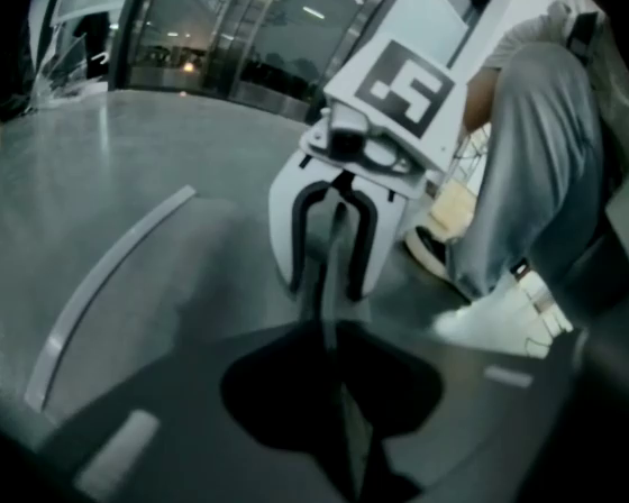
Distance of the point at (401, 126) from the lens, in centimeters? 7.7 cm
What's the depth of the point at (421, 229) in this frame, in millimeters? 334 mm
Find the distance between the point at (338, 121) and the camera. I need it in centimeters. 8.1 cm
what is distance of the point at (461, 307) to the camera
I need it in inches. 10.9 in
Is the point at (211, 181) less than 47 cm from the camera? yes
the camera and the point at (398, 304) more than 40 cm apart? no
